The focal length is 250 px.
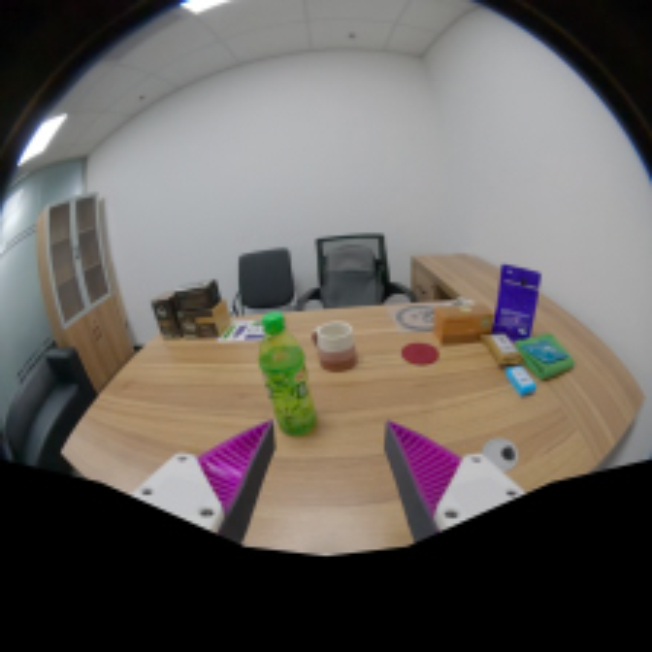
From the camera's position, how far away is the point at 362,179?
1598 millimetres

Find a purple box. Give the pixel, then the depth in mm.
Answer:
(516,298), 505 mm

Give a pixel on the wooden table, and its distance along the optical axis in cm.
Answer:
[176, 417], 42.6 cm

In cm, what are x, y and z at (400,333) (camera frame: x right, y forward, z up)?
(19.0, 64.9, -2.3)

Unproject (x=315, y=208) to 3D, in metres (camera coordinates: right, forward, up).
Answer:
(-0.085, 1.706, 0.842)

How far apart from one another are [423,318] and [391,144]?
151.3 centimetres

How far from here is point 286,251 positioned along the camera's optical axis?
1.571 m

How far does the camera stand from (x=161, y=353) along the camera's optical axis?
2.220ft

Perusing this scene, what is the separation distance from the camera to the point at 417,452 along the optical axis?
0.356ft

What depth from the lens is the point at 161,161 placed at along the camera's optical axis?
147.9cm

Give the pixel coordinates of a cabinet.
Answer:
(88, 277)

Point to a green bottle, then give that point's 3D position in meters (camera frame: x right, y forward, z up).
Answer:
(286, 385), at (-0.056, 0.338, -0.083)

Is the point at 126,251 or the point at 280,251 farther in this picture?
the point at 126,251

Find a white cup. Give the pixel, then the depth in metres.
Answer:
[336, 344], 0.506 metres

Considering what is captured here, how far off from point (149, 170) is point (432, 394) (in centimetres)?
257.7

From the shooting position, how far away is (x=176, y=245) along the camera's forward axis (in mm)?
1821

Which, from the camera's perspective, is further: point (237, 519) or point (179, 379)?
point (179, 379)

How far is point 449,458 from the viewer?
95 millimetres

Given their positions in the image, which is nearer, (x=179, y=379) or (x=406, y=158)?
(x=179, y=379)

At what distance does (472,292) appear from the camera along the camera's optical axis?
85.9 centimetres

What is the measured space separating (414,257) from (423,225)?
493 millimetres

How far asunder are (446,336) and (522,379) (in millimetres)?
218
